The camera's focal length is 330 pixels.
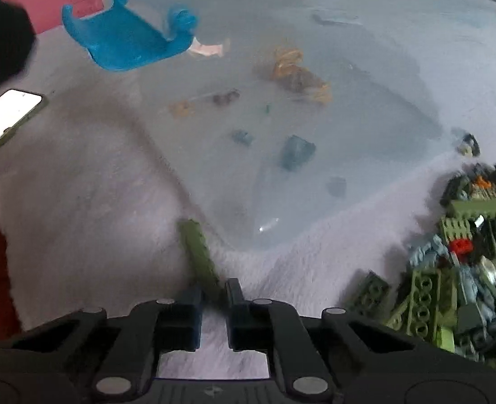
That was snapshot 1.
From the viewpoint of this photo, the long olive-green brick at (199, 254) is 180 millimetres away.
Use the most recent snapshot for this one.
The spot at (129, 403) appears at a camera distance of 49 millimetres.
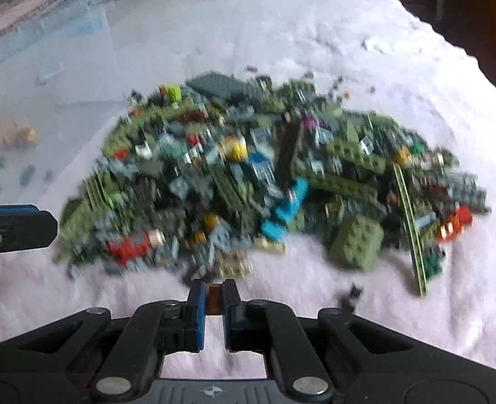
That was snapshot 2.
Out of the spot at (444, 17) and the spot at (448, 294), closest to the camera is the spot at (448, 294).
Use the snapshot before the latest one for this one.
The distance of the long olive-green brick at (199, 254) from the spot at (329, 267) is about 73 millimetres.
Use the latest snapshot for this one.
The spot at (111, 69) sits 374 millimetres from the camera.
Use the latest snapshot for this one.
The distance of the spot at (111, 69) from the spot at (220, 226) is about 276 millimetres.
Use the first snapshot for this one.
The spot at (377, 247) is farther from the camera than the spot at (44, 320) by 48 millimetres.
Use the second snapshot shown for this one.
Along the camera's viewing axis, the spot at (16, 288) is 228 millimetres out.
